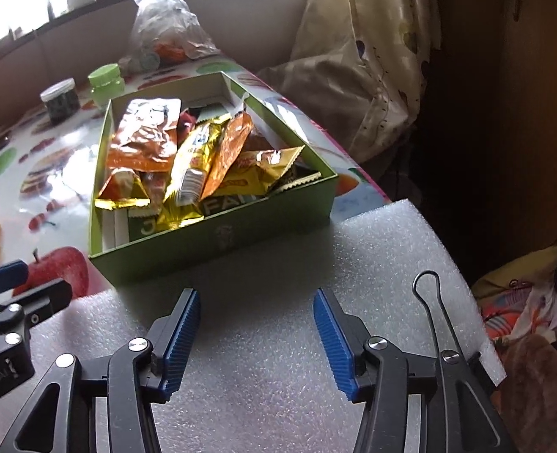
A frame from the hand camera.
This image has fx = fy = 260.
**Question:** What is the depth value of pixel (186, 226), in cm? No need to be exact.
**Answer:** Roughly 12cm from the viewpoint.

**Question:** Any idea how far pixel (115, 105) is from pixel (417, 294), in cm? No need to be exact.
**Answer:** Somewhere around 35cm.

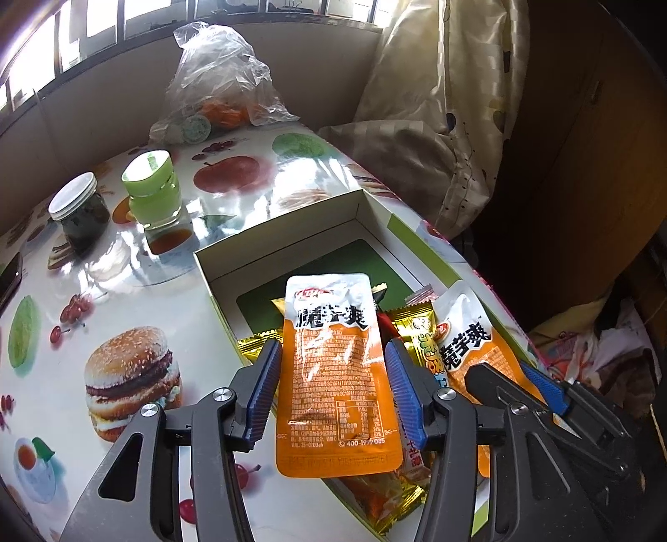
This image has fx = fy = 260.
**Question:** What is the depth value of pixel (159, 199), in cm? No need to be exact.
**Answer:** Roughly 19cm from the viewpoint.

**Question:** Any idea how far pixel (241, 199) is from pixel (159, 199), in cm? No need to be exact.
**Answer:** Somewhere around 9cm.

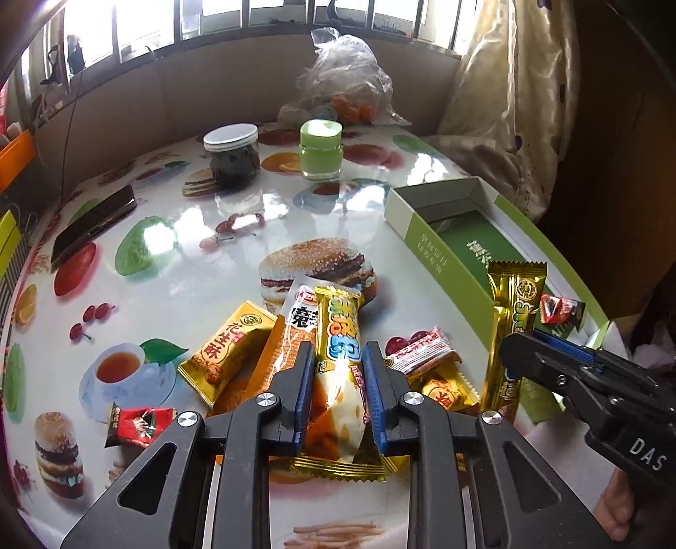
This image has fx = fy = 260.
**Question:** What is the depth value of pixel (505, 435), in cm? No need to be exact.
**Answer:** Roughly 5cm from the viewpoint.

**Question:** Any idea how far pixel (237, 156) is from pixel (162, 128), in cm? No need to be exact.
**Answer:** Somewhere around 31cm.

